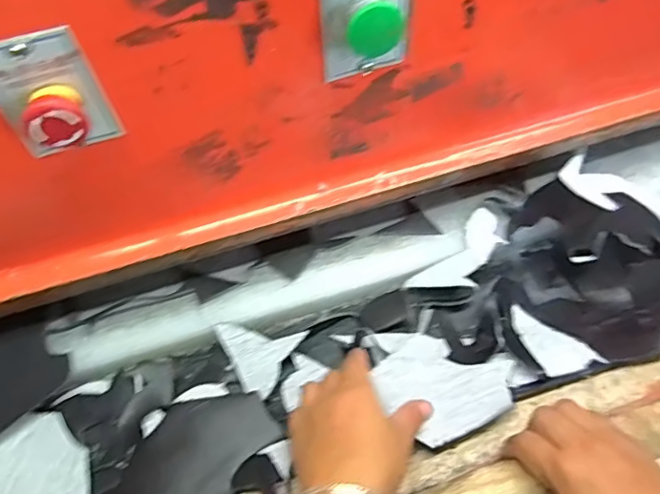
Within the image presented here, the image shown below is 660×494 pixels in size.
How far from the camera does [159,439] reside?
481mm

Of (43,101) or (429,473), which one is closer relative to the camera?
(43,101)

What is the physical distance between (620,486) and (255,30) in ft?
1.254

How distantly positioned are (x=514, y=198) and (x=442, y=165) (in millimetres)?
97

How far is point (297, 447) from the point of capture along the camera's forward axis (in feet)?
1.386

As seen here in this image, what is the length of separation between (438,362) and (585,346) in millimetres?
130

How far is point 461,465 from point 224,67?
0.363 metres

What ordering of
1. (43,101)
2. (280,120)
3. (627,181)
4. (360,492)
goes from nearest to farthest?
1. (43,101)
2. (360,492)
3. (280,120)
4. (627,181)

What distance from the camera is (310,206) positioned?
19.76 inches

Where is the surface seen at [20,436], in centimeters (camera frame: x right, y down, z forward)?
(-27.3, 16.7, 48.9)

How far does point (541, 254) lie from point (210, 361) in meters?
0.350

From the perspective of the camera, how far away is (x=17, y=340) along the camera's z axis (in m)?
0.516

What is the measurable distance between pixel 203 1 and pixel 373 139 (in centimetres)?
19.8

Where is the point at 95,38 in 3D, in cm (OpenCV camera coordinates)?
(-14.1, -12.5, 32.7)

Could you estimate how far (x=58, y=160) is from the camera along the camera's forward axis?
471mm

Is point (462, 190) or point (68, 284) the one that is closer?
point (68, 284)

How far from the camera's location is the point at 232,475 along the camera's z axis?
45.3 cm

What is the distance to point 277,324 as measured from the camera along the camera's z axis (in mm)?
550

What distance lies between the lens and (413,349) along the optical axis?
514mm

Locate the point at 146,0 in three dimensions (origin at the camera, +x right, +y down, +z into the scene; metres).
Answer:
(-0.106, -0.143, 0.316)

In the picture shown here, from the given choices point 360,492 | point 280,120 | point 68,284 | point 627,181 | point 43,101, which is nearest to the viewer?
point 43,101

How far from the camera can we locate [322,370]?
0.509 metres

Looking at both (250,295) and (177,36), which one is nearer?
(177,36)
